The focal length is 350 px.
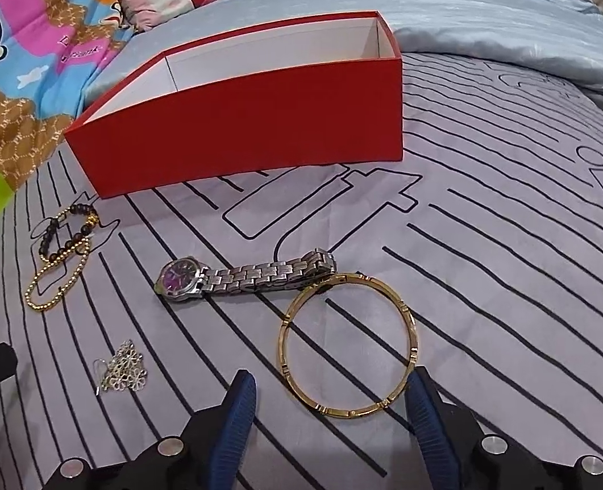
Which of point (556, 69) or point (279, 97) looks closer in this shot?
point (279, 97)

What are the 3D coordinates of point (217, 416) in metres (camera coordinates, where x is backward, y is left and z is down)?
(-0.088, 0.024, 0.047)

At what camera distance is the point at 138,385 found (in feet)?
0.45

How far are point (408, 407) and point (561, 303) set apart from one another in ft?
0.27

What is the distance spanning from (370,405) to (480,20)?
496 mm

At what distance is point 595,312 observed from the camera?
11.3cm

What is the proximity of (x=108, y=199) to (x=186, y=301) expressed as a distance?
142 mm

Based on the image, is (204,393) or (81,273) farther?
(81,273)

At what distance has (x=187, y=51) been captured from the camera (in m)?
0.32

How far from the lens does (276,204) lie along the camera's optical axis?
0.20 m

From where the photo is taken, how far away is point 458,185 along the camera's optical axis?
181 millimetres

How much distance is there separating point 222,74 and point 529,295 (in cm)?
34.9

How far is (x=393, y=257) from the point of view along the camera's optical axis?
15.6 centimetres

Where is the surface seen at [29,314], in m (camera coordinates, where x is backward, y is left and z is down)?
(-0.182, 0.184, 0.038)

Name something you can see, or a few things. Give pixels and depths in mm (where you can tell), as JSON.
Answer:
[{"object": "silver watch", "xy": [244, 273], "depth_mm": 164}, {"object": "gold bangle", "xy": [349, 344]}, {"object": "light blue quilt", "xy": [499, 23], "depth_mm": 364}]

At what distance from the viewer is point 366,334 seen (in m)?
0.13

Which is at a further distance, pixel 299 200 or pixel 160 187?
pixel 160 187

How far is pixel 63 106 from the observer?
0.43m
